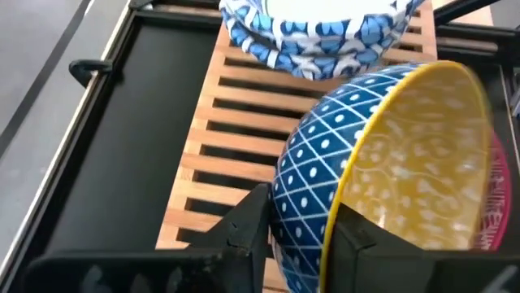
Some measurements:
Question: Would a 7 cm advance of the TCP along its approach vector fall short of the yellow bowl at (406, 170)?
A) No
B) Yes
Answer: A) No

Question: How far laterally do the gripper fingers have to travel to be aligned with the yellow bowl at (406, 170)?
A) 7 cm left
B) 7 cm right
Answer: B) 7 cm right

